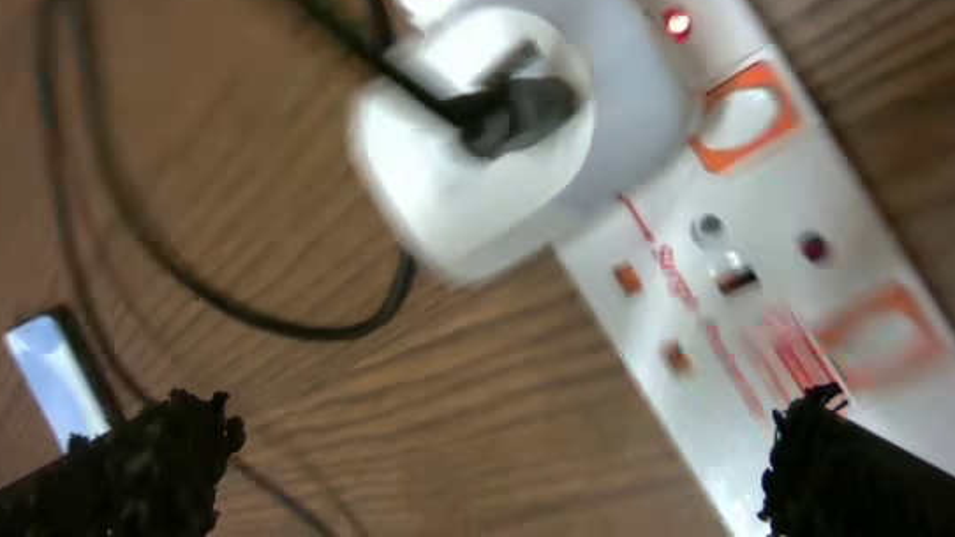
fingertips—the small red light at (675, 18) distance? In cm, please. Just the number. Answer: 8.7
